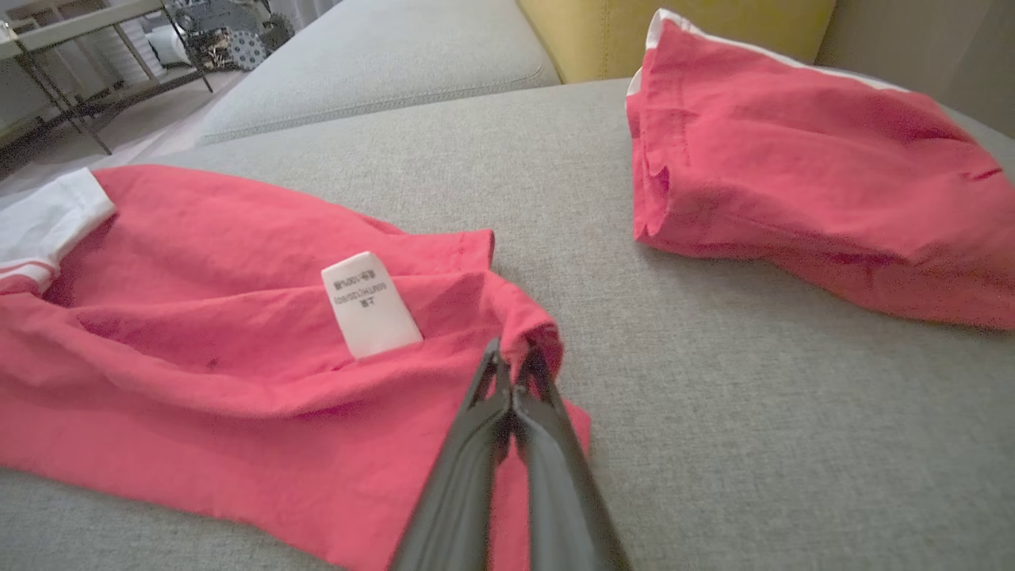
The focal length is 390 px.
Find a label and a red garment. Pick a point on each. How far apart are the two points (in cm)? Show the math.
Label: pixel (378, 327), depth ≈ 13.2 cm
Red garment: pixel (192, 401), depth ≈ 13.4 cm
Gap in the image plane ≈ 7.2 cm
Depth gap = 13.4 - 13.2 = 0.2 cm
Straight-line distance = √(gap in the image plane² + depth gap²) = √(7.2² + 0.2²) = 7.2 cm
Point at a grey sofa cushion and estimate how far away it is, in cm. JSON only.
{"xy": [389, 54], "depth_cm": 57.3}
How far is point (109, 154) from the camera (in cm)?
156.0
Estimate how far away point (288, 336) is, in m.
0.148
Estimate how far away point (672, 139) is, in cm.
17.9
